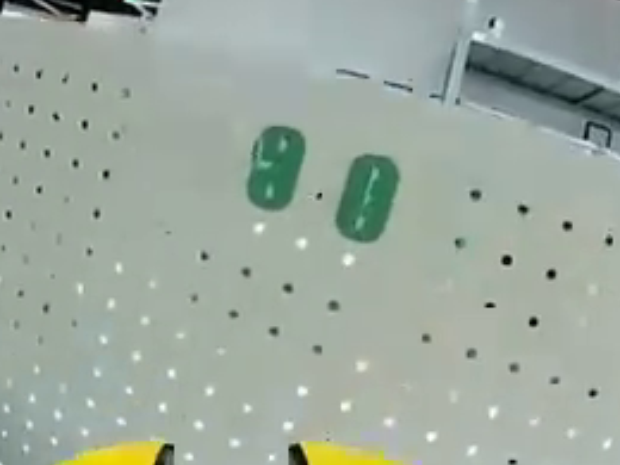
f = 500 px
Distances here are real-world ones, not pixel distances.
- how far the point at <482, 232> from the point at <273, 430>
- 0.16 m.
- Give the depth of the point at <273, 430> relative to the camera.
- 0.28 m.
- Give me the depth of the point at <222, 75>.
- 0.27 m.
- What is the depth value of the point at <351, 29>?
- 2.63 m.
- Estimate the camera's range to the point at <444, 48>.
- 2.57 m.
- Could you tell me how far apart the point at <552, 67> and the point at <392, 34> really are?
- 0.94 m.
